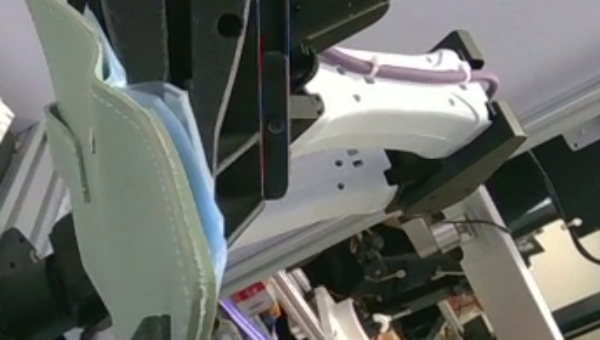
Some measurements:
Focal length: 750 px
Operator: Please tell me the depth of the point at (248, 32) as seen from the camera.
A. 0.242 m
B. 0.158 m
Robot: A
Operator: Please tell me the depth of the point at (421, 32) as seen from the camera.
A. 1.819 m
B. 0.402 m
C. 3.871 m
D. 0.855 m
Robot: D
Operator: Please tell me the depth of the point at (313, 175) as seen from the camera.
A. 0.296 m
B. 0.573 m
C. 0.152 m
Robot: B
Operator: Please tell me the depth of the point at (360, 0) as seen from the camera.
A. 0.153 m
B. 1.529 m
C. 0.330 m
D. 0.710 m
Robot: C
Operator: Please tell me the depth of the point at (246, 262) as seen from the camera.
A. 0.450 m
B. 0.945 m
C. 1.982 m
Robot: B
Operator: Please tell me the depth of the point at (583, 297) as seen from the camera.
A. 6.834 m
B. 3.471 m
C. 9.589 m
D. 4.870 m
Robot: D
